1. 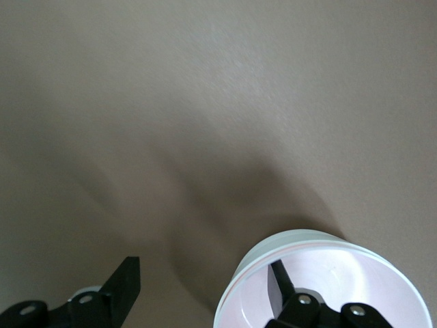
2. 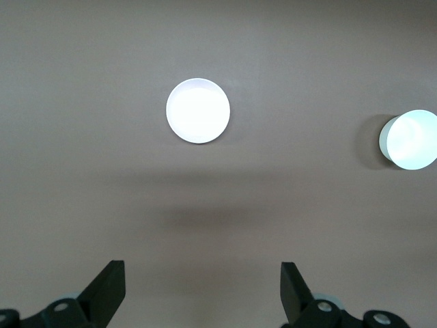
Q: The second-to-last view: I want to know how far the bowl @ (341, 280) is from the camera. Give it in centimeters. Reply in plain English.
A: 18.4 centimetres or so.
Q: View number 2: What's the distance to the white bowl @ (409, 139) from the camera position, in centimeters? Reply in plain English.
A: 54.7 centimetres from the camera.
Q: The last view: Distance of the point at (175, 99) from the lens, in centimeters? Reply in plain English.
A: The depth is 52.4 centimetres.
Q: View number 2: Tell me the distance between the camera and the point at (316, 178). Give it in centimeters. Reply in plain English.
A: Its depth is about 56.5 centimetres.
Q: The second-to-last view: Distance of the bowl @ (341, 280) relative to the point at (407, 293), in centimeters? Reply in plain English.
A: Best guess: 4.0 centimetres.
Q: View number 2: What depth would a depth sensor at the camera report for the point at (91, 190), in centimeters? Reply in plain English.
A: I'd say 55.5 centimetres.
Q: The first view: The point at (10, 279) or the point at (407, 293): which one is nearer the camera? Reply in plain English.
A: Closer: the point at (407, 293)
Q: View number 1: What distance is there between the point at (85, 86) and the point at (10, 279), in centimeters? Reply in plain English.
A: Estimated: 16.2 centimetres.
